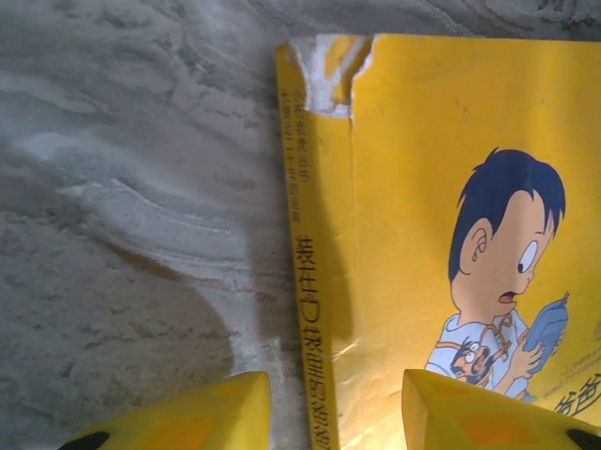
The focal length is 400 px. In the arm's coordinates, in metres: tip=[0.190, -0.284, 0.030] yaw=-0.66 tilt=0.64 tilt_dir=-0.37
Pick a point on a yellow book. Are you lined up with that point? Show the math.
Yellow book: pixel (425, 152)
Going straight down, the gripper lands at: (326, 387)
Gap right in the picture ~ 0.025 m
Gap up in the picture ~ 0.054 m
Picture right, in the arm's axes = (cos(yaw), sin(yaw)) = (cos(-0.66), sin(-0.66)) = (0.790, -0.613)
Picture up, in the arm's axes = (-sin(yaw), cos(yaw)) = (0.613, 0.790)
Move = gap right * picture right + gap up * picture up = 0.025 * (0.790, -0.613) + 0.054 * (0.613, 0.790) = (0.053, 0.027) m
Goal = tip + move = (0.190, -0.284) + (0.053, 0.027) = (0.243, -0.257) m
Length of the move = sqrt(0.053**2 + 0.027**2) = 0.059 m
Lined up (within 0.02 m)? 0.059 >= 0.02, so no
